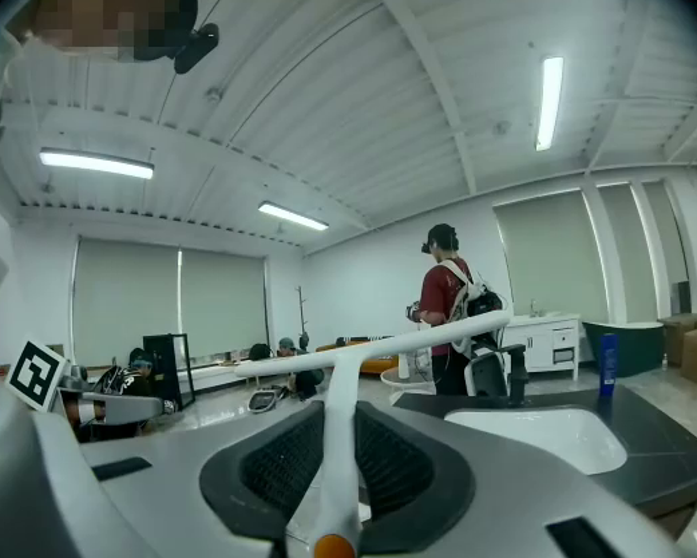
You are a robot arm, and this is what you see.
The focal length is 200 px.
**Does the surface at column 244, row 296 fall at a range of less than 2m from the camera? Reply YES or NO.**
NO.

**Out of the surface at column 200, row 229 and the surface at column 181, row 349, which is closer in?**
The surface at column 181, row 349.

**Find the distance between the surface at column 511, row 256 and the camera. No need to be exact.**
About 2.6m.

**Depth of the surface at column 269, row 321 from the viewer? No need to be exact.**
About 4.1m.

